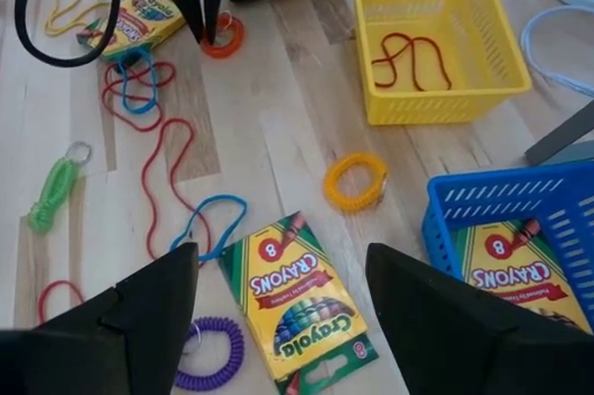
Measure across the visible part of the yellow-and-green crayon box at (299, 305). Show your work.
Actual span ≈ 7.1 cm
Opposite edges: (251, 330), (342, 285)
Span in pixels = √((342 - 251)² + (330 - 285)²) = 102 px
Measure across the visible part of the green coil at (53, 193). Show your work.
Actual span ≈ 7.0 cm
Opposite edges: (34, 232), (71, 159)
Span in pixels = √((71 - 34)² + (232 - 159)²) = 82 px
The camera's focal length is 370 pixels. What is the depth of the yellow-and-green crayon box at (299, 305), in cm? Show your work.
Depth = focal length × actual span / span in pixels = 370 × 7.1 / 102 = 25.8 cm
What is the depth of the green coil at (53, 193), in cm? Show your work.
Depth = focal length × actual span / span in pixels = 370 × 7.0 / 82 = 31.6 cm
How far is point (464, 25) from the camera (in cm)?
33.5
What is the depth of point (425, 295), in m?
0.075
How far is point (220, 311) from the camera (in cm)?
26.6
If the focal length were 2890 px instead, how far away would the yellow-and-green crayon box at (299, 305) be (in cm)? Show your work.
Depth = focal length × actual span / span in pixels = 2890 × 7.1 / 102 = 201.2 cm
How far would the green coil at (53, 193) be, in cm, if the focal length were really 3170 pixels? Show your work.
Depth = focal length × actual span / span in pixels = 3170 × 7.0 / 82 = 270.6 cm
